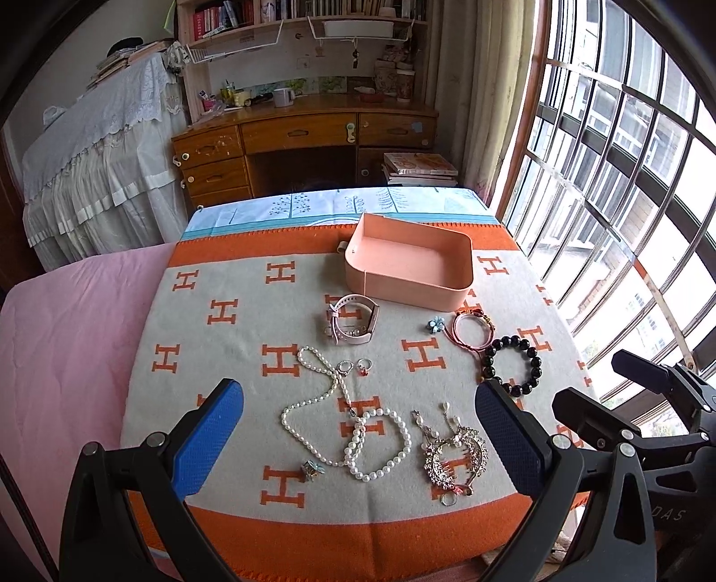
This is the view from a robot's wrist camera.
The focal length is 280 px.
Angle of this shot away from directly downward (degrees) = 41
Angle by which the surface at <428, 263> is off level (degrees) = 2
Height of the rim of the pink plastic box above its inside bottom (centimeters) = 4.4
